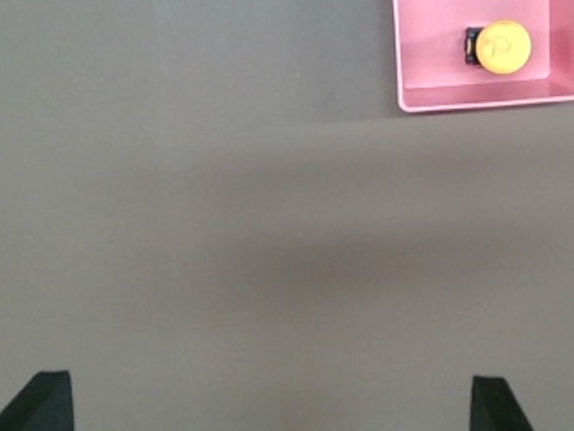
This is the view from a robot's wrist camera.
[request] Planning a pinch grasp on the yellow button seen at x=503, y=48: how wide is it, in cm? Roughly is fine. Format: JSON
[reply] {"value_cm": 4}
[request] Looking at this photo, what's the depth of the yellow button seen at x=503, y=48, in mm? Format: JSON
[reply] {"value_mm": 489}
